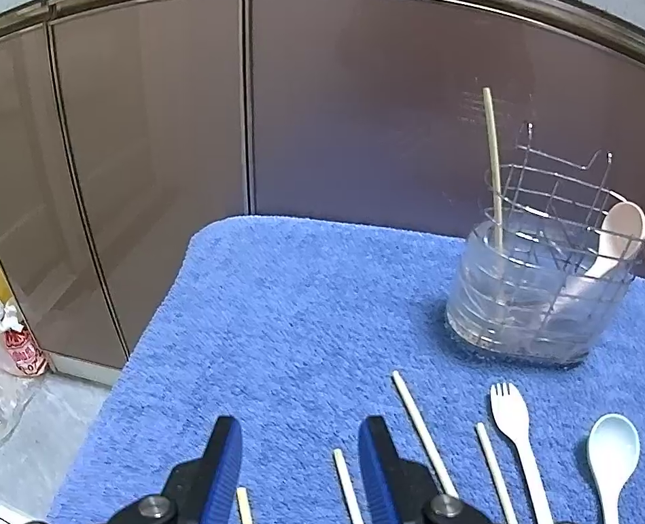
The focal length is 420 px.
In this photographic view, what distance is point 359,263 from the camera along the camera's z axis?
40.4 cm

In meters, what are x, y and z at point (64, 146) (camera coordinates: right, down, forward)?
(-0.335, -0.165, 0.463)

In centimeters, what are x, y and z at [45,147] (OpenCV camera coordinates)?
(-37.1, -17.0, 46.5)

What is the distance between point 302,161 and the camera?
1.453 feet

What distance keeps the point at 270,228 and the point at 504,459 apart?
32.1 centimetres

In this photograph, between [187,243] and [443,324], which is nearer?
[443,324]

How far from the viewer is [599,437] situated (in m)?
0.224

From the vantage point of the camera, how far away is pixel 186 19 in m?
0.364

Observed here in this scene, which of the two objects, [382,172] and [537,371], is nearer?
[537,371]

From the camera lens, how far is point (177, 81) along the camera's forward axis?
404 millimetres

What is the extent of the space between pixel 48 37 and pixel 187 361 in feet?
1.439

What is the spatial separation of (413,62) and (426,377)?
287 mm

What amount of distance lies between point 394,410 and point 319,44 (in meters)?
0.332

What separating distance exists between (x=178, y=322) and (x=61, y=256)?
39.6cm

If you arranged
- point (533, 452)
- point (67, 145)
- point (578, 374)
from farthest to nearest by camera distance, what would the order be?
point (67, 145)
point (578, 374)
point (533, 452)

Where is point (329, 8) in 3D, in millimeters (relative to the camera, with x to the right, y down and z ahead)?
(10, -243, 345)

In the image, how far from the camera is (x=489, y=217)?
0.280 m

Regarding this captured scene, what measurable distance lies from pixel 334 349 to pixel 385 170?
0.700 ft

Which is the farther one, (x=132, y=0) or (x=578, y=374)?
(x=132, y=0)

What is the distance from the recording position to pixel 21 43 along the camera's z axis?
38.0 centimetres

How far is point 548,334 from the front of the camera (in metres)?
0.285

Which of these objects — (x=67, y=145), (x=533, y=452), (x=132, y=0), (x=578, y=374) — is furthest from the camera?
(x=67, y=145)

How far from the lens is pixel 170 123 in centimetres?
43.4
